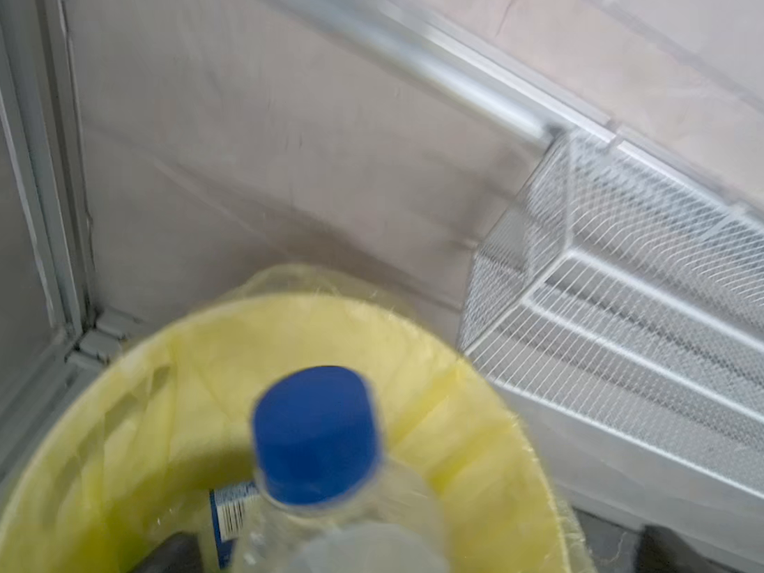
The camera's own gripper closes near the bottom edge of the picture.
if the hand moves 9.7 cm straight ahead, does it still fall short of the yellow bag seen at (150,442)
Yes
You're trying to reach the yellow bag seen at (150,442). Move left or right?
Left
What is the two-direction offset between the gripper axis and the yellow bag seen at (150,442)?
Left by 16.5 cm, down by 11.8 cm
